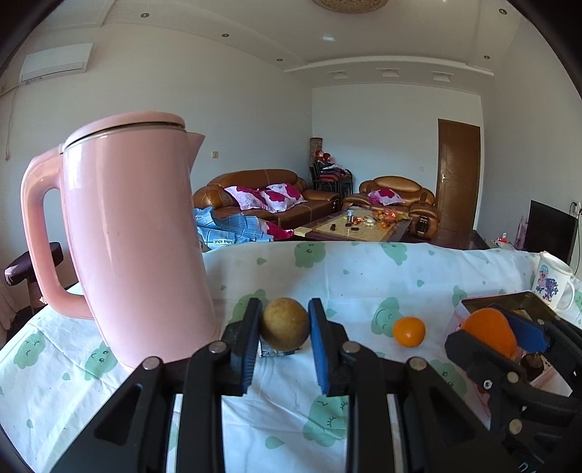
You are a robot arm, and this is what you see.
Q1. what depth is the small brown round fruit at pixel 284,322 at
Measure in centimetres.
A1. About 10.1 centimetres

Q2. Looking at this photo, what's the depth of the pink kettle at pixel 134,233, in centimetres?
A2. About 13.5 centimetres

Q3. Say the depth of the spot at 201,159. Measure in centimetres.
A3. About 245.2 centimetres

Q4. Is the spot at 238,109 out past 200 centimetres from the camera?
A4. Yes

